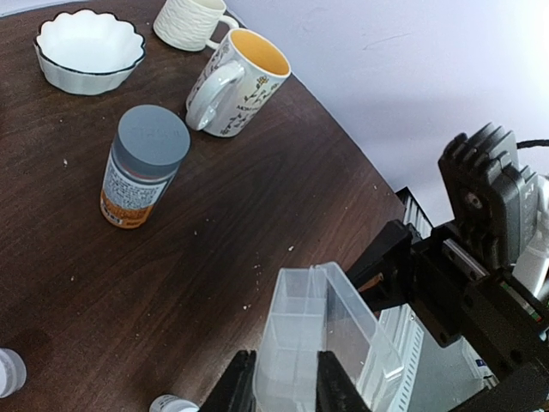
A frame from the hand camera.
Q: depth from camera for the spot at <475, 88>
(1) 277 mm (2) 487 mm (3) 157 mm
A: (2)
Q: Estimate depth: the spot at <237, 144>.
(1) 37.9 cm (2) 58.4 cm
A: (1)
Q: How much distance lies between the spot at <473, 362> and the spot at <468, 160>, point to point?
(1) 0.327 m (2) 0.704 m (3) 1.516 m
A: (2)
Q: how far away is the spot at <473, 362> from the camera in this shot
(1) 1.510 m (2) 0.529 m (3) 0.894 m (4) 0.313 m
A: (2)
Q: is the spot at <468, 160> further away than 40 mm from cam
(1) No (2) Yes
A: (2)
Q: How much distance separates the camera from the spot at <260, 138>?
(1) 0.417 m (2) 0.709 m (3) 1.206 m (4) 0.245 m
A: (1)
